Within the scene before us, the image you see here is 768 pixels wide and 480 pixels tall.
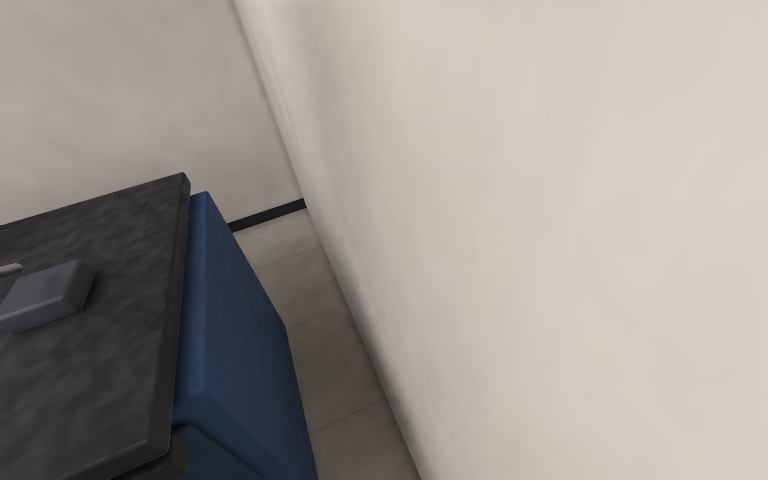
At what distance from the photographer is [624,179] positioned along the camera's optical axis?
0.224 ft

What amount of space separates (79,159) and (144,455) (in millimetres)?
1857

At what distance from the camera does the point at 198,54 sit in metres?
1.627

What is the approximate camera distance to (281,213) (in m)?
2.292

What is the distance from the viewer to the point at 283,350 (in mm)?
1284

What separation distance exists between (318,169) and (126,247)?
52.5 cm

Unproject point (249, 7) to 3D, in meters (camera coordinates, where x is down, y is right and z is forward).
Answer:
(-0.566, -0.327, 0.817)

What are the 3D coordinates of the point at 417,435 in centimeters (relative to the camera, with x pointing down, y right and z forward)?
(39.4, 6.8, 67.7)

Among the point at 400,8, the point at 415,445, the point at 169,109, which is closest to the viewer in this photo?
the point at 400,8

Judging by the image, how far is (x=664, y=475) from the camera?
0.087 m

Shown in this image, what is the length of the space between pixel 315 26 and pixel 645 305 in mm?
287

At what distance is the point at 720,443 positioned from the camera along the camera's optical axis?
0.069m

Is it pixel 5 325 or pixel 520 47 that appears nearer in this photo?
pixel 520 47

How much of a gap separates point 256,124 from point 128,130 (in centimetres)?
61.3

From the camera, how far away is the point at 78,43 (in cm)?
144.9

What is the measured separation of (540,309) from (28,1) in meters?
2.130

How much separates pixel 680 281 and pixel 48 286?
0.908 m

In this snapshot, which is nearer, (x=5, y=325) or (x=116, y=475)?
(x=116, y=475)

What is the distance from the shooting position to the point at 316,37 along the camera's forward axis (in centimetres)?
27.5

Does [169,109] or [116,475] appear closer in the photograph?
[116,475]

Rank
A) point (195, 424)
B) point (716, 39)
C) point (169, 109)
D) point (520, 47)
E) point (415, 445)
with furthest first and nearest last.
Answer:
point (169, 109) → point (415, 445) → point (195, 424) → point (520, 47) → point (716, 39)

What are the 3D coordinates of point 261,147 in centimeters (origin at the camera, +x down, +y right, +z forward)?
(-54.9, -72.8, 199.4)

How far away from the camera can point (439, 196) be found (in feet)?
0.517
